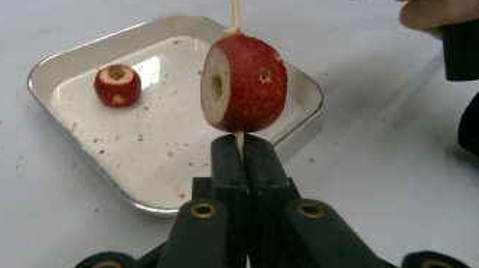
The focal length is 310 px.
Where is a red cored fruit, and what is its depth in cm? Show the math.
Position in the image: (243, 82)
Edge pixels: (243, 35), (243, 131)
Size in the image = 131 - 35 = 96 px
True size ~ 2.6 cm
Depth = focal length * true size / size in the image = 310 * 2.6 / 96 = 8.4 cm
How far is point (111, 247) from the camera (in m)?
0.145
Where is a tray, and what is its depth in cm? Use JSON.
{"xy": [146, 140], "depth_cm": 18.7}
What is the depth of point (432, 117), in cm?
22.8
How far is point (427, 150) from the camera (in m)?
0.204
